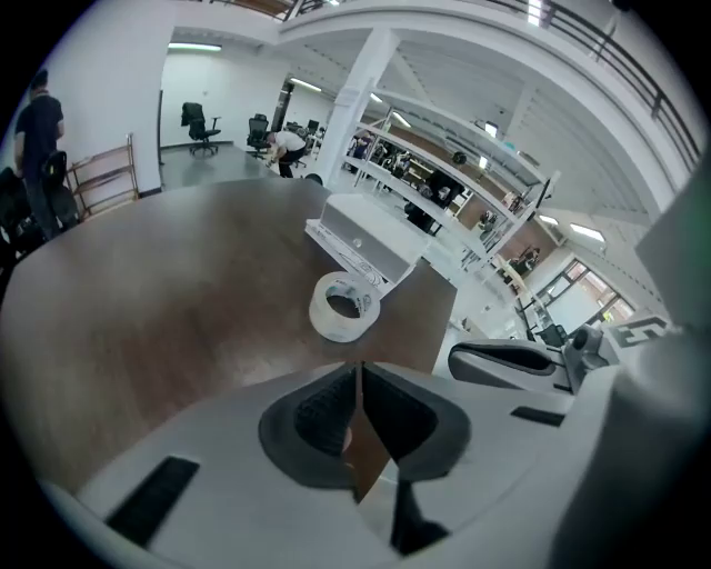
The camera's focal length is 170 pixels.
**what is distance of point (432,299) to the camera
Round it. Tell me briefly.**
Around 17 inches.

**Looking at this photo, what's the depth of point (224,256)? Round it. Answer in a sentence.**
That's 11 inches.

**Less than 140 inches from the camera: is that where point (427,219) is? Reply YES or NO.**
YES.

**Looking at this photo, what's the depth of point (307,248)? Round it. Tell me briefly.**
About 15 inches from the camera.

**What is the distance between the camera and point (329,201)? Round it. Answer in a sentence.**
I'd say 14 inches.

